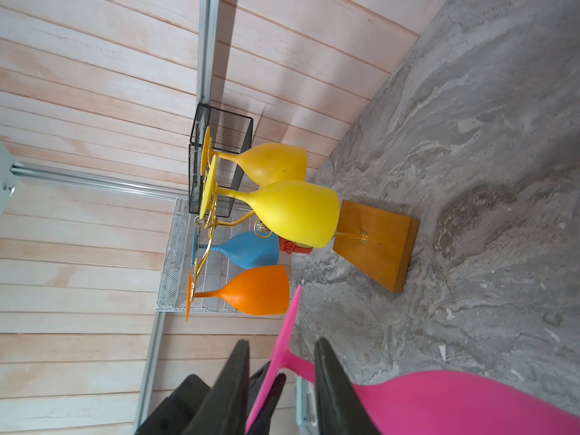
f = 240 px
Operator: Is the spot at [262, 56] or the spot at [551, 76] the nearer one? Tell me briefly.
Robot: The spot at [551, 76] is nearer.
Operator: What is the Euclidean distance between the spot at [551, 76] and the spot at [191, 193]? Tell me briefly.
Robot: It comes to 73.7 centimetres.
Operator: Looking at this photo, what's the depth of the spot at [559, 352]? Tell me briefly.
Robot: The camera is 23.9 centimetres from the spot at [559, 352].
Operator: What depth does the camera see the spot at [131, 295] at? Tell me briefly.
Robot: 76.1 centimetres.
Operator: How far does the spot at [60, 181] sit from the spot at [80, 364]? Tell me briefly.
Robot: 54.8 centimetres or so.
Operator: What's the distance between the spot at [131, 295] and the spot at [559, 352]? Tell me briefly.
Robot: Straight line: 93.0 centimetres.
Operator: What's nearer the camera in this picture, the spot at [60, 181] or the spot at [80, 364]? Tell me briefly.
Robot: The spot at [80, 364] sits closer.
